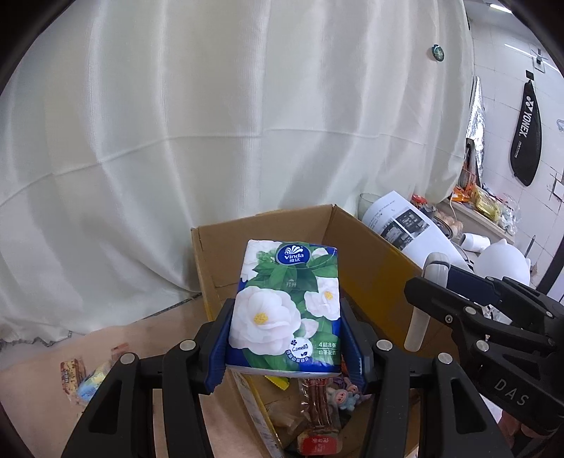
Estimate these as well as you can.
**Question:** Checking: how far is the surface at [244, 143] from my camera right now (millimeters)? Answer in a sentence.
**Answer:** Looking through the camera, the surface at [244, 143] is about 258 millimeters away.

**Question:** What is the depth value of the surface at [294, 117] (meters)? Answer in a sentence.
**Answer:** The range from the camera to the surface at [294, 117] is 0.308 meters.

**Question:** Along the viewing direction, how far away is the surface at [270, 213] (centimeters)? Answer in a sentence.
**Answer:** Looking through the camera, the surface at [270, 213] is about 32.7 centimeters away.

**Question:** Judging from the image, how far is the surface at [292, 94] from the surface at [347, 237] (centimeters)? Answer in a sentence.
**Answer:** The distance of the surface at [292, 94] from the surface at [347, 237] is about 25.5 centimeters.

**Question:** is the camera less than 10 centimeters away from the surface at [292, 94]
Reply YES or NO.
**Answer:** NO

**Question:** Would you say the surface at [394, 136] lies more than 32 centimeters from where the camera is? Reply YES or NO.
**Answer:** YES

